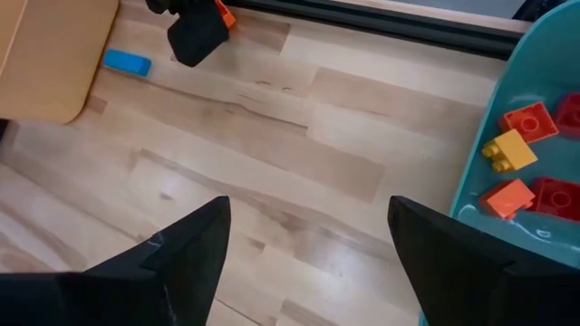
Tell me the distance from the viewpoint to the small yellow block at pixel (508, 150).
25.4 cm
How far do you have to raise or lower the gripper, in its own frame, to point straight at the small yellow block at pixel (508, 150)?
Down 2.5 cm
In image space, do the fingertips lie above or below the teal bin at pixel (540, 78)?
Below
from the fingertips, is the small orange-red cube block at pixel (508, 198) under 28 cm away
Yes
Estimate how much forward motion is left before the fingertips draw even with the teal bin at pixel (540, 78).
17.2 cm
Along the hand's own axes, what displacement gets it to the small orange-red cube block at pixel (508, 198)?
Right 17.6 cm / down 6.2 cm / forward 12.7 cm
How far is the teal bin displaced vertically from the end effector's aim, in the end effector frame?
Up 3.4 cm
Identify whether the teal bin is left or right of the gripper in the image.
Right
